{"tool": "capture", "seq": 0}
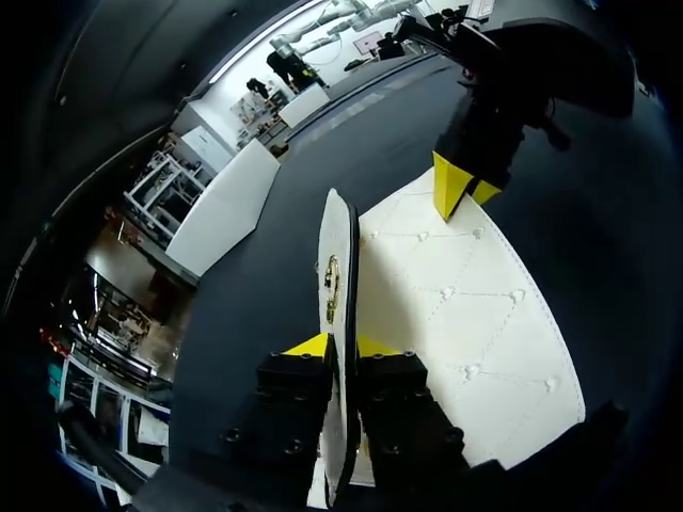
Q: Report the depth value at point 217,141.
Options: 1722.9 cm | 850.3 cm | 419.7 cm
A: 419.7 cm
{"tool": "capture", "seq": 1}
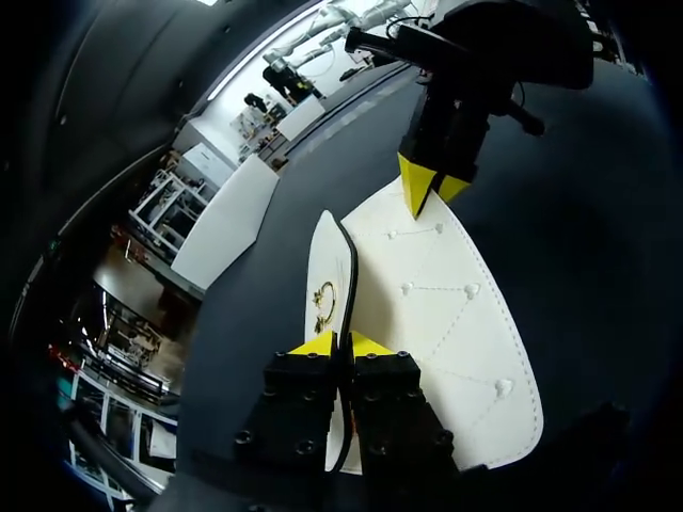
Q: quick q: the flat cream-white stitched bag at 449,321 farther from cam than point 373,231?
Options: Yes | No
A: No
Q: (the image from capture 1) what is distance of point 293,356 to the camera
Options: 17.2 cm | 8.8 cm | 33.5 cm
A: 8.8 cm
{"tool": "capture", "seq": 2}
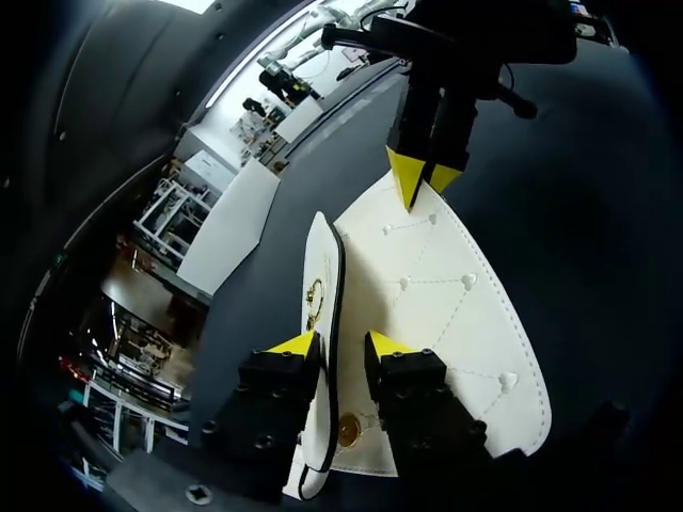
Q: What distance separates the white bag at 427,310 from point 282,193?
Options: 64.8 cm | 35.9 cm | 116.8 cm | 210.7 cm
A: 64.8 cm
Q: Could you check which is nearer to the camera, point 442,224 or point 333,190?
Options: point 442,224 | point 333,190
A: point 442,224
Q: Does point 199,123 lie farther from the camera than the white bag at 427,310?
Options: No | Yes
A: Yes
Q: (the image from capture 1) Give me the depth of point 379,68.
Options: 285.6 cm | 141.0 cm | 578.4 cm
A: 141.0 cm
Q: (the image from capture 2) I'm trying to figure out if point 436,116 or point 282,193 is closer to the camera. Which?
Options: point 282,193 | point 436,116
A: point 436,116
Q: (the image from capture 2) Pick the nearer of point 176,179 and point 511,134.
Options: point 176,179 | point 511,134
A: point 511,134
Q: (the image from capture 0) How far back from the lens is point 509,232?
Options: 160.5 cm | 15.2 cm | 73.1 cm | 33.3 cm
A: 15.2 cm
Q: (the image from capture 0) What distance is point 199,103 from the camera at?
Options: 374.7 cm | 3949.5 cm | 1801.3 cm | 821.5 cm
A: 374.7 cm
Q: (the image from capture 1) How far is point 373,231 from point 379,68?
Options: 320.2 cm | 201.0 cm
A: 201.0 cm
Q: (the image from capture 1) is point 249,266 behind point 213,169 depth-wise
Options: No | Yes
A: No
